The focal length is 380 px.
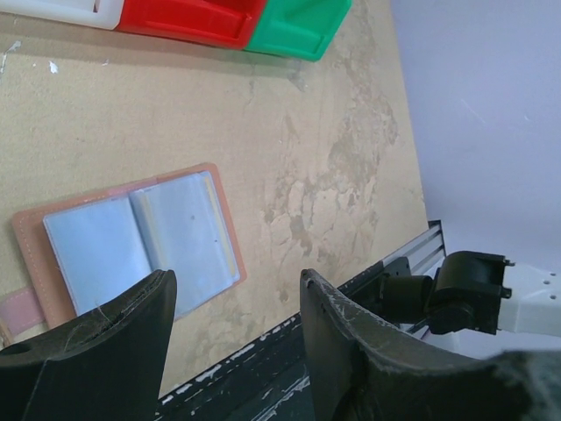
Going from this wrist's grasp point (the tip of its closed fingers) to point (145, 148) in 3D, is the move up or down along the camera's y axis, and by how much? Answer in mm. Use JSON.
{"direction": "up", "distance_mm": 72}

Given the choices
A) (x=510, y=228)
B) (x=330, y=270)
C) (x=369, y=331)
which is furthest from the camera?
(x=510, y=228)

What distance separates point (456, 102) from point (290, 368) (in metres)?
0.549

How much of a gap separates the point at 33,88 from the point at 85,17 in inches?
2.03

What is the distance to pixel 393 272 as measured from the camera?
0.542m

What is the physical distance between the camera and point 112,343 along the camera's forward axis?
0.078 m

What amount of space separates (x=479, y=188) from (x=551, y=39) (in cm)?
24.2

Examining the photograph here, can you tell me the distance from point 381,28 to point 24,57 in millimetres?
582

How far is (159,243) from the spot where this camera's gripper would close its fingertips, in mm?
131

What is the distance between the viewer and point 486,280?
416 mm

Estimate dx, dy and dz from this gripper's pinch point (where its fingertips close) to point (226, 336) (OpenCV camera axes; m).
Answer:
(-0.028, 0.078, 0.162)

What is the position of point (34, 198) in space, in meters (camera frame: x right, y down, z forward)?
(-0.143, -0.007, 0.209)

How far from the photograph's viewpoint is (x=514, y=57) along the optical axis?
61.4cm

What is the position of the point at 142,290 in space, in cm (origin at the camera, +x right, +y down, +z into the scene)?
(-4.2, 2.4, 11.0)

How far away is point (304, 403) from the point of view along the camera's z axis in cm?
36.2

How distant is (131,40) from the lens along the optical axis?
0.269 meters

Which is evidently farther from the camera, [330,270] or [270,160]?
[330,270]

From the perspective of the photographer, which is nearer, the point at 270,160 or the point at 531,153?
the point at 270,160

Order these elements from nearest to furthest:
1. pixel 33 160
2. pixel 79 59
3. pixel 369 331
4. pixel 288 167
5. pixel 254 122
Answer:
pixel 369 331 < pixel 33 160 < pixel 79 59 < pixel 254 122 < pixel 288 167

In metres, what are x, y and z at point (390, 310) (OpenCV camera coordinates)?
(0.138, 0.127, 0.485)

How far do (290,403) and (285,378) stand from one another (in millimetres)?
23

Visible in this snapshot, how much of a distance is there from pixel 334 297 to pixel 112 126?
0.210 meters

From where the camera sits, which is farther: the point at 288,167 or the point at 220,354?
the point at 288,167

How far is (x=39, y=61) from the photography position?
218 mm

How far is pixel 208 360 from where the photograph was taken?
0.292m

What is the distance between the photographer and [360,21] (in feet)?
1.911

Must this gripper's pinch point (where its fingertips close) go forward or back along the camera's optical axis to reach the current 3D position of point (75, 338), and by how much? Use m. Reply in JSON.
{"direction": "back", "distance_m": 0.073}
